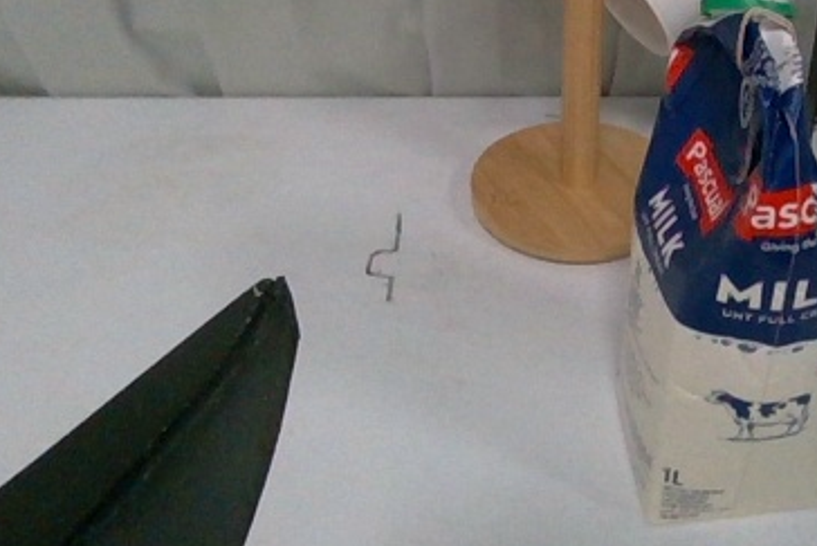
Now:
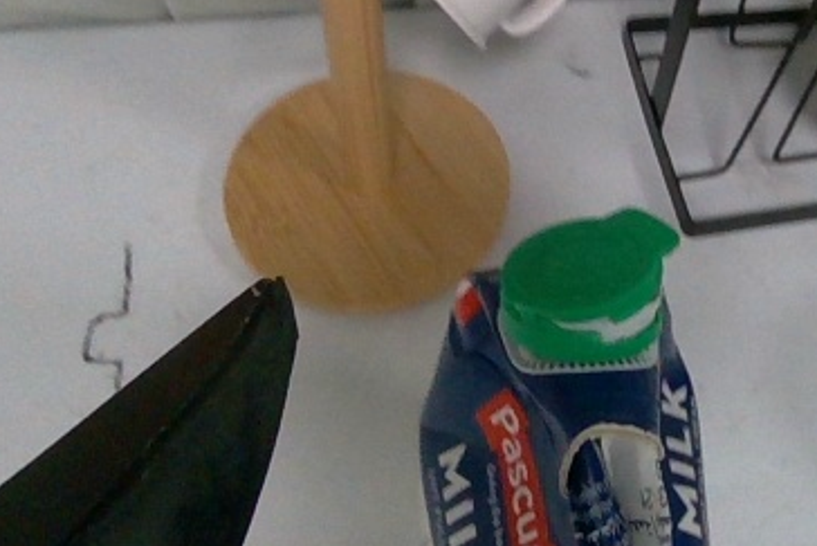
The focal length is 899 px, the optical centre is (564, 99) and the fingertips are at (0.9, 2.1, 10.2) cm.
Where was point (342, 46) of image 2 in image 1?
[575, 34]
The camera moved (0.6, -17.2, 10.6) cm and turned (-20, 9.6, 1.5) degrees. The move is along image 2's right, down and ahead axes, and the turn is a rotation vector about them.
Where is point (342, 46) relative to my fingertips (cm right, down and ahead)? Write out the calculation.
Same point in image 1: (575, 34)
Lens distortion: small
Corrected for the turn = (575, 34) rotated by (20, -9.6, -1.5) degrees = (409, -306)
Parallax in y = -306 - 46 = -352 px
Pixels from centre = -306 - 99 = -405 px
Depth = (focal length * move down - pixels from centre * move ahead) / parallax = (899 * (-17.2) - (-405) * 10.6) / (-352) = (-15462.8 - (-4293)) / (-352) = -11169.8 / (-352) = 31.7 cm
Right of the camera = (x - centre x) * depth / focal length = (342 - 564) * 31.7 / 899 = -7.8 cm
Down from the camera = (y - centre y) * depth / focal length = (46 - 99) * 31.7 / 899 = -1.9 cm
From the fingertips = (right, down, depth) - fingertips = (-7.8, -1.9, 31.7) - (0.9, 2.1, 10.2) = (-8.7, -4.0, 21.5) cm
Would closing now pinch that exact spot? no
